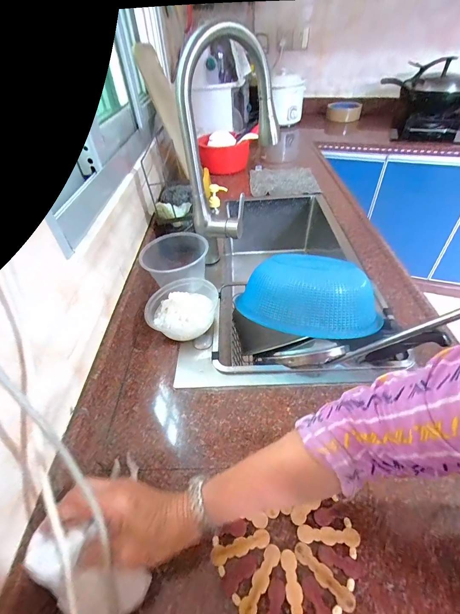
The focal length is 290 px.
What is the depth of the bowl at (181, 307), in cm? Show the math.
Endpoints: (144, 310), (216, 309)
Actual size ~ 13.7 cm
Size in pixels = sqrt((216 - 144)**2 + (310 - 309)**2) = 72 px
Depth = focal length * actual size / size in pixels = 290 * 13.7 / 72 = 55.2 cm
